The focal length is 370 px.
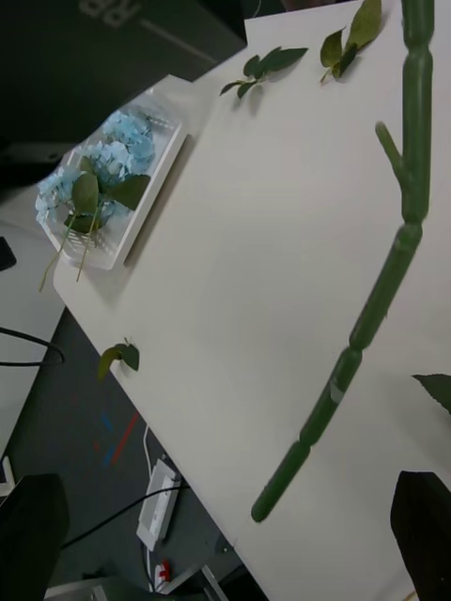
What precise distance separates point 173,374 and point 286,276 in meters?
0.256

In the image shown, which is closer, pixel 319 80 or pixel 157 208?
pixel 319 80

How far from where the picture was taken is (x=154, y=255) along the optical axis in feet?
2.392

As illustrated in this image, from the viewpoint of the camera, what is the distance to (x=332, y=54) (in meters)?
0.509

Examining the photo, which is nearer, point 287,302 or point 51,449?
point 287,302

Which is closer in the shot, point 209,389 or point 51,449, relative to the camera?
point 209,389

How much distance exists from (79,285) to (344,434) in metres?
0.747

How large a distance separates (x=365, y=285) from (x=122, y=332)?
0.497 metres

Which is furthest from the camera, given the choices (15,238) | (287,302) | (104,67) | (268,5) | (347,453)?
(15,238)

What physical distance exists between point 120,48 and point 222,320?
48.2 centimetres

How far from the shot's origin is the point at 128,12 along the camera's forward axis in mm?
82

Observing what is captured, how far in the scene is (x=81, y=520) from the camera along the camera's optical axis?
2060 millimetres

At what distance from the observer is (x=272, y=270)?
0.518m

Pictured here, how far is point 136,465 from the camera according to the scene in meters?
1.836

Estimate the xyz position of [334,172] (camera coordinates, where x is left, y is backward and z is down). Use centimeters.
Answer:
(-14.9, -48.3, -17.0)

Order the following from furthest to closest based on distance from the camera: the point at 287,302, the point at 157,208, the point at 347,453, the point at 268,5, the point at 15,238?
the point at 15,238 → the point at 268,5 → the point at 157,208 → the point at 287,302 → the point at 347,453

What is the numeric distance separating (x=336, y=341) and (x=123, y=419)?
1.797m

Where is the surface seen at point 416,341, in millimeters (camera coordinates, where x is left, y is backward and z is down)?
(-198, -372, 40)

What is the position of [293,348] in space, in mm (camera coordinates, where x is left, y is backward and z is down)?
(-92, -469, 60)

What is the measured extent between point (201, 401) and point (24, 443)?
9.223 feet

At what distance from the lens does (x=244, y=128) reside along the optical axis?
62.5 cm

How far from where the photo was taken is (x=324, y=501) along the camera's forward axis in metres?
0.401

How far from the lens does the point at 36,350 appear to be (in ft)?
8.891
